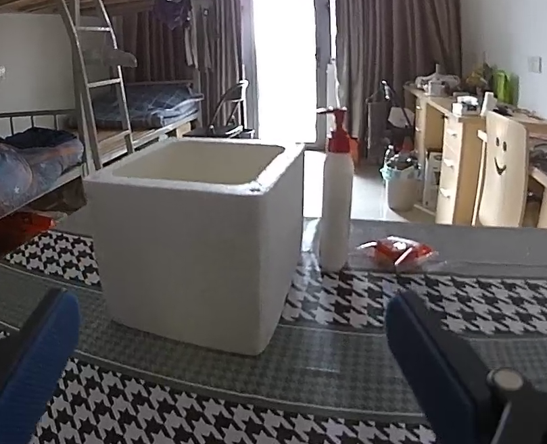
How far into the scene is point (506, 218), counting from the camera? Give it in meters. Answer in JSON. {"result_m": 1.14}
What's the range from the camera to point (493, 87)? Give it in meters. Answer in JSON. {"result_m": 2.44}
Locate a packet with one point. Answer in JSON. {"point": [397, 251]}
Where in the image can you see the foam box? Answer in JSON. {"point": [194, 240]}
